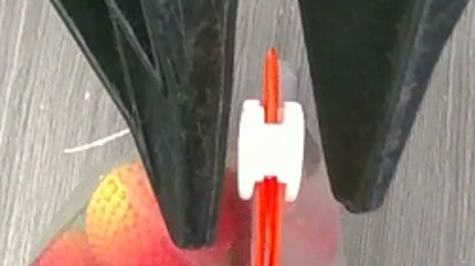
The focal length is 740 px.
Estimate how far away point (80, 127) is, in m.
0.380
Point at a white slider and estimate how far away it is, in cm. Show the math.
Location: (268, 151)
Edge pixels: (237, 149), (302, 152)
Span in the image = √((302 - 237)² + (152 - 149)²) = 65 px
Actual span ≈ 1.0 cm
Depth = focal length · actual span / span in the image = 740 · 1.0 / 65 = 11.4 cm
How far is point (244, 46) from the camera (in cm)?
39.5
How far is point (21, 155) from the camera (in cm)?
37.4
